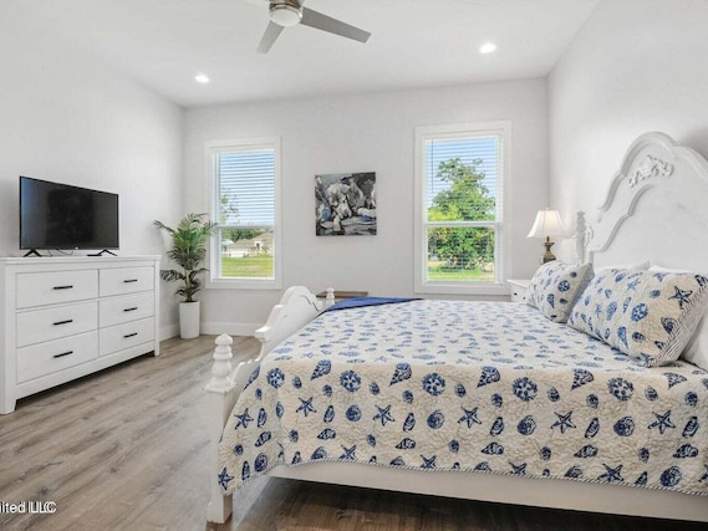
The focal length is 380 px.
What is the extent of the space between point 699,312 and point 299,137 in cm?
395

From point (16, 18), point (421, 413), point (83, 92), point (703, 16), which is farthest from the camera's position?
point (83, 92)

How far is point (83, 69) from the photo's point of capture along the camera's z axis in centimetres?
336

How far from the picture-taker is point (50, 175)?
3.07 meters

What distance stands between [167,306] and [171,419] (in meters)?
2.48

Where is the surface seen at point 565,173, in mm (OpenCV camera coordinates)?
(1940, -847, 3553)

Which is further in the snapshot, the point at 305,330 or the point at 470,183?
the point at 470,183

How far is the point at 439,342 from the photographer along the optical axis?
1.70m

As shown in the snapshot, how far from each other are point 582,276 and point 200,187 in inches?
166

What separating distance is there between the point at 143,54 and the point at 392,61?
2.30m

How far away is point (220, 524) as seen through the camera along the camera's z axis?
1.43 metres

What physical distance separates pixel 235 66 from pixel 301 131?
3.28 feet

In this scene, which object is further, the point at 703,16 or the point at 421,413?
the point at 703,16

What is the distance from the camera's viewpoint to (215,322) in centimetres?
473

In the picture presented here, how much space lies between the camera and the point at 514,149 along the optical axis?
13.2 feet

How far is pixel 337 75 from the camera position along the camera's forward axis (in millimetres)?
3895

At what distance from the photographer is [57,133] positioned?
313cm

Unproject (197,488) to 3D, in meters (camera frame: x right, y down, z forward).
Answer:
(-0.69, 0.98, 1.66)

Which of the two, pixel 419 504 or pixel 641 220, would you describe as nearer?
pixel 419 504

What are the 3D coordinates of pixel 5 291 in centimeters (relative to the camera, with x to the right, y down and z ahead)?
(-223, 17, 238)

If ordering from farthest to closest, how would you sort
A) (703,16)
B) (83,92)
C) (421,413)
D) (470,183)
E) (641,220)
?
1. (470,183)
2. (83,92)
3. (641,220)
4. (703,16)
5. (421,413)

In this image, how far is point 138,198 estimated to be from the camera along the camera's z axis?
403 centimetres

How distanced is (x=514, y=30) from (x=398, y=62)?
102cm
